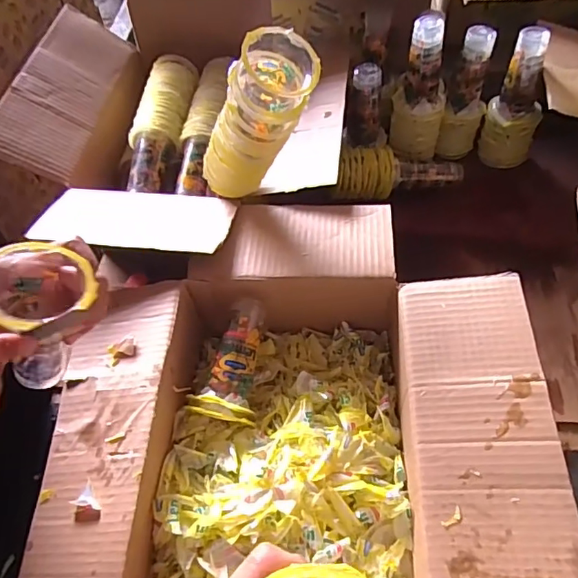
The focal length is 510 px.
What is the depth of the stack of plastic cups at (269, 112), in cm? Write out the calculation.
Opposite edges: (294, 31), (214, 194)
Physical span: about 19.0 cm
Span in pixels = sqrt((294 - 214)^2 + (194 - 31)^2) = 182 px
Depth = focal length * physical span / span in pixels = 510 * 19.0 / 182 = 53.2 cm
